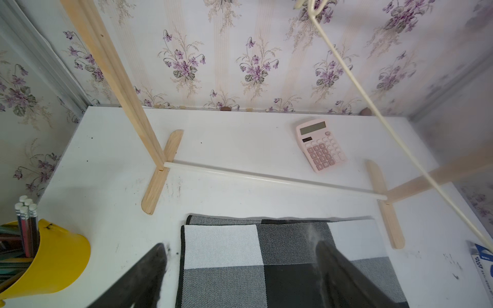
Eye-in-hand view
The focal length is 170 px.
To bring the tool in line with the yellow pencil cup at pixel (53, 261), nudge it left.
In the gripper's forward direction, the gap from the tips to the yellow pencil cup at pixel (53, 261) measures 0.106 m.
